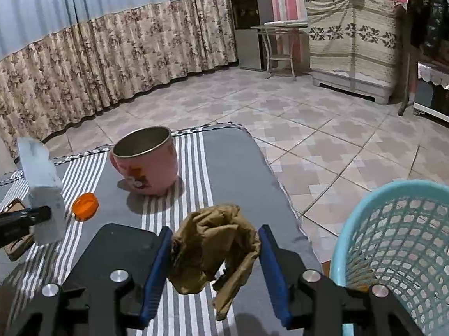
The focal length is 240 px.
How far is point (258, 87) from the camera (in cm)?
207.4
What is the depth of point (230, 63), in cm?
290.0
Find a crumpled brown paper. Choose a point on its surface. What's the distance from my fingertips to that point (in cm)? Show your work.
Where the fingertips would meet: pixel (216, 234), depth ≈ 12.9 cm
Crumpled brown paper: pixel (213, 255), depth ≈ 11.4 cm
Ahead = object depth - fingertip depth = 11.4 - 12.9 = -1.5 cm
Right of the fingertips ≈ -0.2 cm
Down from the fingertips ≈ 0.7 cm
Total distance = sqrt(ahead^2 + right^2 + down^2) = sqrt((-1.5)^2 + (-0.2)^2 + 0.7^2) = 1.7 cm
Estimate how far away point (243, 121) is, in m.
1.537
